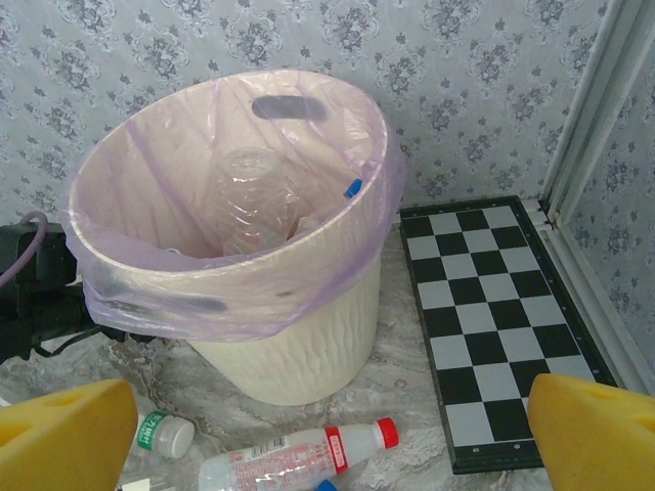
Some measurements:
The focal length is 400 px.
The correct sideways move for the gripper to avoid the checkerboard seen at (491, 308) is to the left.
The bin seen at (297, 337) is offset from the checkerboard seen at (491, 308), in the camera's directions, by 226 millimeters to the left, 0 millimeters down and 152 millimeters back.
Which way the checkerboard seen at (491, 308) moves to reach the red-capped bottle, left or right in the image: left.
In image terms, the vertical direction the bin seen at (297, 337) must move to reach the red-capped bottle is down.
